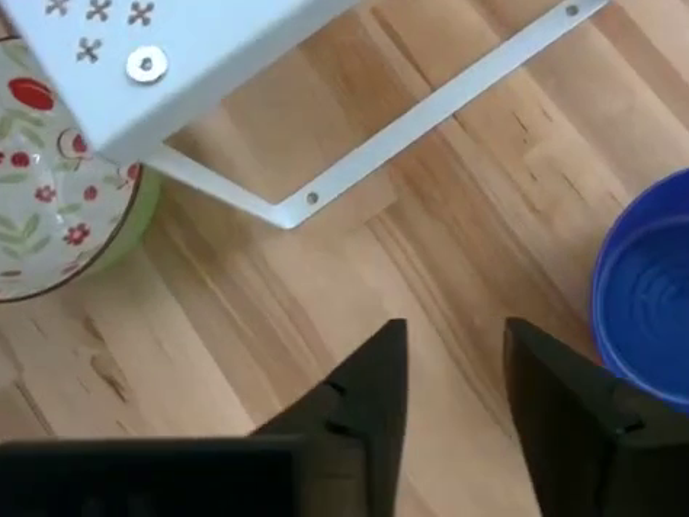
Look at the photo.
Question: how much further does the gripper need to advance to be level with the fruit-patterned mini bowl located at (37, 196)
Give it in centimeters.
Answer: 14.7 centimetres.

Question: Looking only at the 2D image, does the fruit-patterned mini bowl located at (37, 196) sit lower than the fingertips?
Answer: No.

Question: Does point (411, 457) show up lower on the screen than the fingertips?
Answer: Yes.

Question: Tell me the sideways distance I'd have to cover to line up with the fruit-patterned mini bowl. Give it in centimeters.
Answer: 21.3 centimetres to the left.

